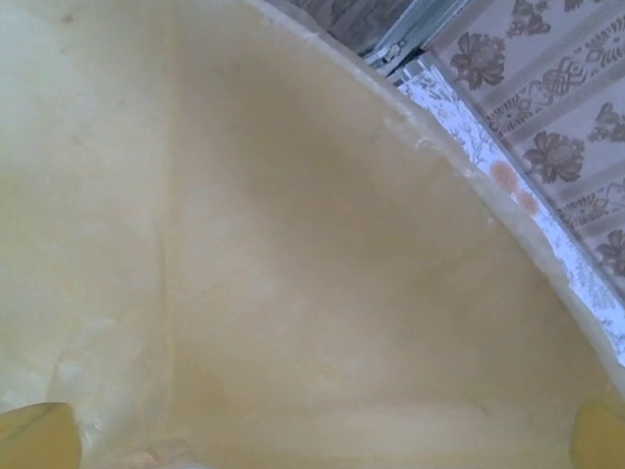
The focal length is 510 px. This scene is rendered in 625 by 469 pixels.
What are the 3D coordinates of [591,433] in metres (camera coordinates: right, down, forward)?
(0.049, 0.035, 0.087)

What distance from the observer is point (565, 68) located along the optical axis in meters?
0.518

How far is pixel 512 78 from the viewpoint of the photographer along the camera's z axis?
0.561 meters

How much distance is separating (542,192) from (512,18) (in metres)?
0.204

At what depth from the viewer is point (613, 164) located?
536mm

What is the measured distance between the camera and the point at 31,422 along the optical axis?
0.268 feet

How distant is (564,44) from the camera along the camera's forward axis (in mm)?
507

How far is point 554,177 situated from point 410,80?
8.20 inches

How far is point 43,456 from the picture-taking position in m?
0.083

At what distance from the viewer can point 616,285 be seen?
60.6cm

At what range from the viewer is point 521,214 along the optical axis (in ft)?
1.802

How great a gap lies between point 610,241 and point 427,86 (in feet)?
0.919

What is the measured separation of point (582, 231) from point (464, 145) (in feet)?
0.630

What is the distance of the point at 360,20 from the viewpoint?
478 mm

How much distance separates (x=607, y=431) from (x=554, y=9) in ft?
1.709

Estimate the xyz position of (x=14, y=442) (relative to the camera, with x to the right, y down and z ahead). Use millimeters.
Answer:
(-45, 31, 76)

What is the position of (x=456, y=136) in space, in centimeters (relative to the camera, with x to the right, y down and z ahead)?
(15.6, -10.6, 54.8)
